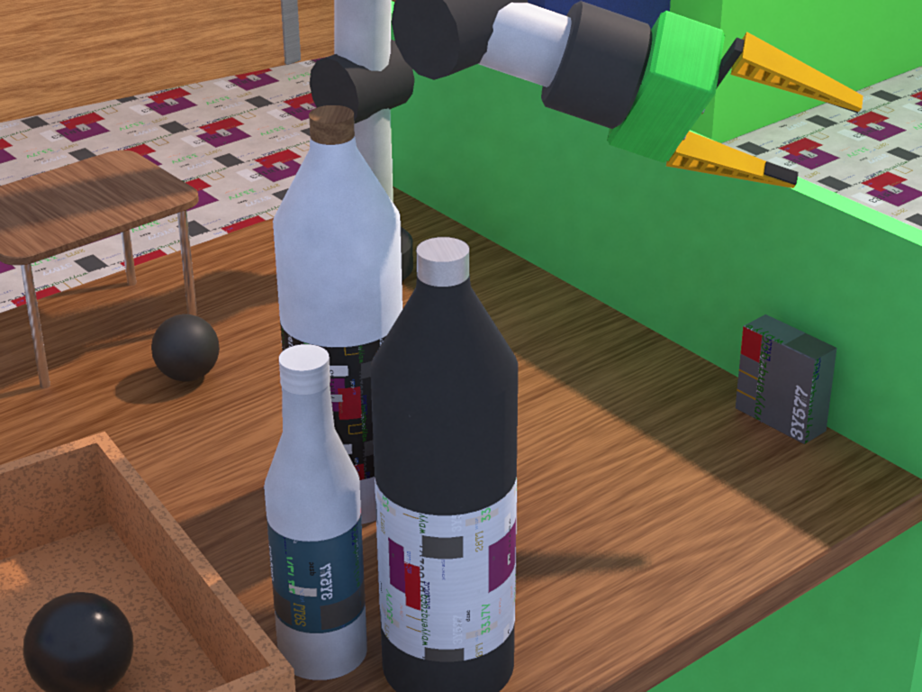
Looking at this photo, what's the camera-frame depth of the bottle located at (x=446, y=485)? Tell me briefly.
Close to 0.982 m.
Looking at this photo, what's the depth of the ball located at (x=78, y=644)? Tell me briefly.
Close to 1.038 m.
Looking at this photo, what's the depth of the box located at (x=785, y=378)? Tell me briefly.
Close to 1.315 m.
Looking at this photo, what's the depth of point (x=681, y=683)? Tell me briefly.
Close to 1.628 m.
